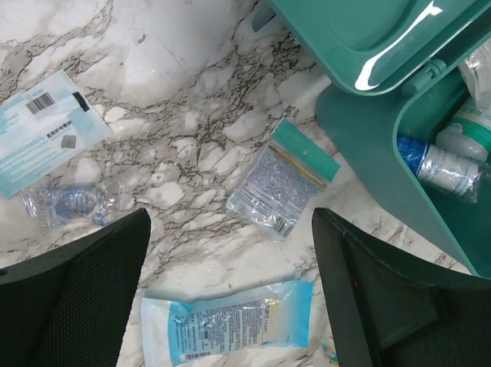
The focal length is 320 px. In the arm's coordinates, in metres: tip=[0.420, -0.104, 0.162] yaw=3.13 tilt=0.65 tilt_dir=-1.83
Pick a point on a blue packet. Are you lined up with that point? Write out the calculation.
Blue packet: pixel (268, 314)
Spot straight below the gripper: (207, 158)
Gap right in the image ≈ 0.054 m
Gap up in the image ≈ -0.161 m
Image right, in the arm's axes = (cos(yaw), sin(yaw)) = (cos(3.13), sin(3.13)) = (-1.000, 0.012)
Image up, in the arm's axes = (-sin(yaw), cos(yaw)) = (-0.012, -1.000)
Move = gap right × image right + gap up × image up = 0.054 × (-1.000, 0.012) + (-0.161) × (-0.012, -1.000) = (-0.052, 0.162) m
Target = tip + move = (0.420, -0.104) + (-0.052, 0.162) = (0.368, 0.058) m
Length of the move = √((-0.052)² + 0.162²) = 0.170 m
Lined up (within 0.02 m)? 0.170 ≥ 0.02, so no
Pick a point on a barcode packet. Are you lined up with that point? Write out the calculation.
Barcode packet: pixel (294, 171)
Spot straight below the gripper: (207, 158)
Gap right in the image ≈ 0.077 m
Gap up in the image ≈ -0.014 m
Image right, in the arm's axes = (cos(yaw), sin(yaw)) = (cos(3.13), sin(3.13)) = (-1.000, 0.012)
Image up, in the arm's axes = (-sin(yaw), cos(yaw)) = (-0.012, -1.000)
Move = gap right × image right + gap up × image up = 0.077 × (-1.000, 0.012) + (-0.014) × (-0.012, -1.000) = (-0.077, 0.015) m
Target = tip + move = (0.420, -0.104) + (-0.077, 0.015) = (0.343, -0.089) m
Length of the move = √((-0.077)² + 0.015²) = 0.078 m
Lined up (within 0.02 m)? 0.078 ≥ 0.02, so no
